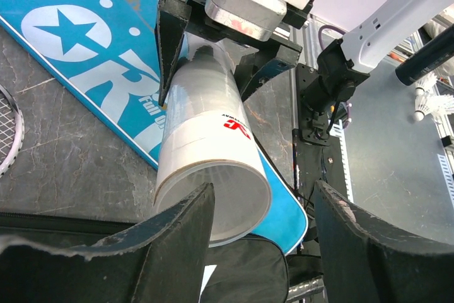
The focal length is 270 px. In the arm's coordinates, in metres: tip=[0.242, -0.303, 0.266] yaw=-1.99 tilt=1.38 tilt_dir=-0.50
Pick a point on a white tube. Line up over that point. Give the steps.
White tube: at (209, 154)
Spot straight below the gripper: (250, 196)
Offset right in the image ≈ -0.031 m
Offset up in the image ≈ 0.011 m
Image right, in the arm's axes = (cos(yaw), sin(yaw)) = (cos(-1.99), sin(-1.99)) = (-0.407, -0.913)
Image up, in the arm's axes = (-sin(yaw), cos(yaw)) = (0.913, -0.407)
Move = offset right × image right + offset up × image up = -0.031 × (-0.407, -0.913) + 0.011 × (0.913, -0.407) = (0.023, 0.024) m
Target = tip + move = (0.242, -0.303) + (0.023, 0.024) = (0.265, -0.279) m
Distance to move = √(0.023² + 0.024²) = 0.033 m
Lined up already (within 0.02 m)? 0.033 ≥ 0.02, so no
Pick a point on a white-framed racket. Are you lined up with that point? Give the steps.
White-framed racket: at (8, 115)
Spot straight below the gripper: (250, 196)
Offset right in the image ≈ -0.225 m
Offset up in the image ≈ 0.133 m
Image right, in the arm's axes = (cos(yaw), sin(yaw)) = (cos(-1.99), sin(-1.99)) = (-0.407, -0.913)
Image up, in the arm's axes = (-sin(yaw), cos(yaw)) = (0.913, -0.407)
Move = offset right × image right + offset up × image up = -0.225 × (-0.407, -0.913) + 0.133 × (0.913, -0.407) = (0.213, 0.151) m
Target = tip + move = (0.242, -0.303) + (0.213, 0.151) = (0.455, -0.152) m
Distance to move = √(0.213² + 0.151²) = 0.261 m
Lined up (within 0.02 m)? 0.261 ≥ 0.02, so no
